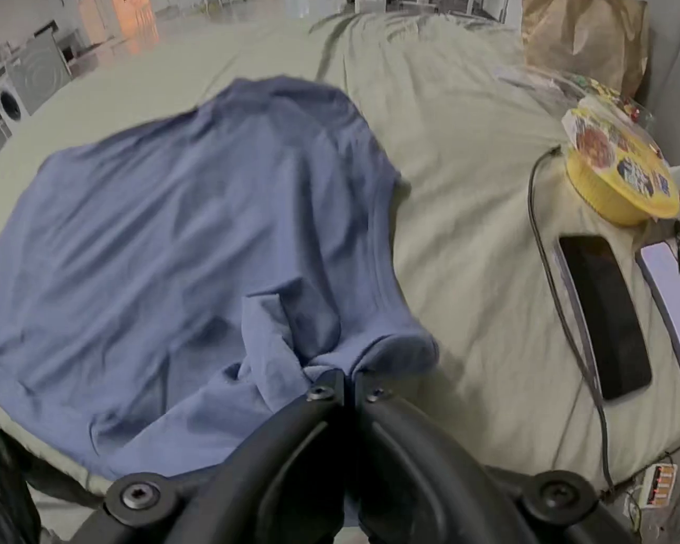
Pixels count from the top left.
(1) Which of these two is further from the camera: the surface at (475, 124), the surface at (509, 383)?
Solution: the surface at (475, 124)
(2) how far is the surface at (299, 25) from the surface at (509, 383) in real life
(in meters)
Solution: around 0.91 meters
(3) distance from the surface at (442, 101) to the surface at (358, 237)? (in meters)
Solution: around 0.28 meters
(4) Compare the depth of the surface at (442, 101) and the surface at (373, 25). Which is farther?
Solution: the surface at (373, 25)
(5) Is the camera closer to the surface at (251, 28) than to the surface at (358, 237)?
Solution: no
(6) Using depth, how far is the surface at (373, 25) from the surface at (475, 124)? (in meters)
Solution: around 0.52 meters
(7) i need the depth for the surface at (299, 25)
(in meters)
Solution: around 0.63 meters
